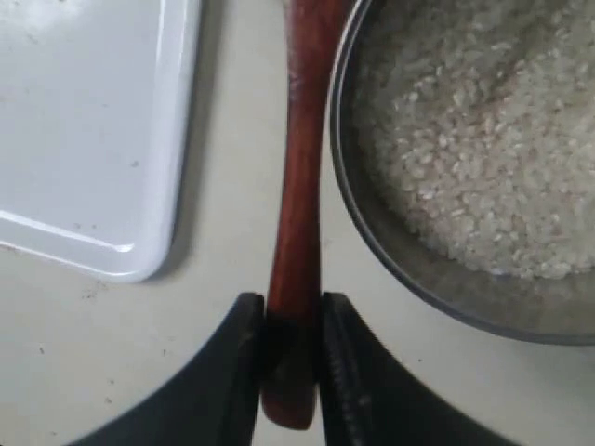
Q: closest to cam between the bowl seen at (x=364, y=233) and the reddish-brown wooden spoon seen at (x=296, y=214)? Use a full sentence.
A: In the depth comparison of the bowl seen at (x=364, y=233) and the reddish-brown wooden spoon seen at (x=296, y=214), the closer one is the reddish-brown wooden spoon.
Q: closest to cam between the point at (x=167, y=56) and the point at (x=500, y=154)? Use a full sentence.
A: In the depth comparison of the point at (x=167, y=56) and the point at (x=500, y=154), the closer one is the point at (x=500, y=154).
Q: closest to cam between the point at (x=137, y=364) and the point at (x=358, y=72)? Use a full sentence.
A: In the depth comparison of the point at (x=137, y=364) and the point at (x=358, y=72), the closer one is the point at (x=358, y=72).
